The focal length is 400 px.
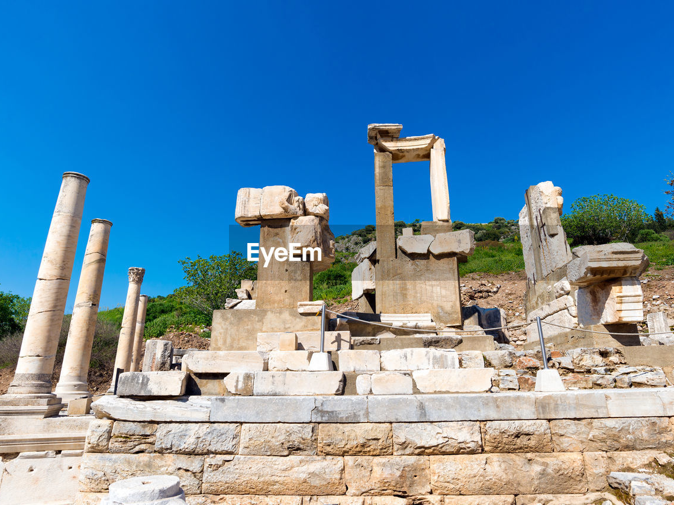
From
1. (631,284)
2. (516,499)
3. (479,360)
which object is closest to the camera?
(516,499)

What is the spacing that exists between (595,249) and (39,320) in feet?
29.7

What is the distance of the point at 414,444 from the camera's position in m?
3.64

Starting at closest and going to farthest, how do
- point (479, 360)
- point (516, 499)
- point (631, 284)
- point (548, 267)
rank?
point (516, 499)
point (479, 360)
point (631, 284)
point (548, 267)

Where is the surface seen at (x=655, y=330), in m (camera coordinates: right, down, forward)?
(8.00, 1.95, 9.84)

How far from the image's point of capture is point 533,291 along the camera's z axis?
8.62 metres

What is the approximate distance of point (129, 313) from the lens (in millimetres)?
13706

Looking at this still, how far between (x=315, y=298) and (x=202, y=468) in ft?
66.9

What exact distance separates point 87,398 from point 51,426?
1165mm

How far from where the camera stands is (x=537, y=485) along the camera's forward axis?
352cm

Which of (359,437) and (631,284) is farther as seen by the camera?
(631,284)

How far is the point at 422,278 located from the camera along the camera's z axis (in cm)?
683

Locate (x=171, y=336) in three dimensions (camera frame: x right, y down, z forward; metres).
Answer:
(-9.57, 4.85, 23.13)

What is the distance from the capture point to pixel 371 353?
14.8 ft

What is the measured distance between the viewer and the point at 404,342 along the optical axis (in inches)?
208

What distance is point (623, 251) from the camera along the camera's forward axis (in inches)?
203

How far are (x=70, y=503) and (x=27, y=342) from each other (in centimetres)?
343

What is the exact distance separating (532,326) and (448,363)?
13.9 feet

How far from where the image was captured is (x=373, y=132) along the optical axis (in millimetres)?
7807

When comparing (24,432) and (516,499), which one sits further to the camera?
(24,432)

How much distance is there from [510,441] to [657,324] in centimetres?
895

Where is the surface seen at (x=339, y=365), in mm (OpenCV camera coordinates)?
(35, 1276, 4492)

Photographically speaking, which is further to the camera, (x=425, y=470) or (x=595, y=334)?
(x=595, y=334)
